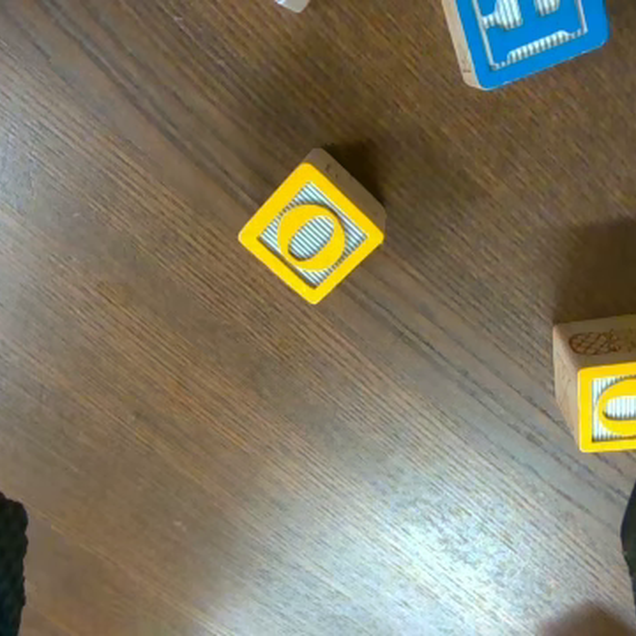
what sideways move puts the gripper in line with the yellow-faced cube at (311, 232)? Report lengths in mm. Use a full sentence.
The left/right displacement of the yellow-faced cube at (311, 232) relative to the tool tip is 2 millimeters right.
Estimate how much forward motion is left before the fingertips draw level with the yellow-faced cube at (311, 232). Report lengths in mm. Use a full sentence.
The remaining forward travel before the fingers are even with the yellow-faced cube at (311, 232) is 83 millimeters.
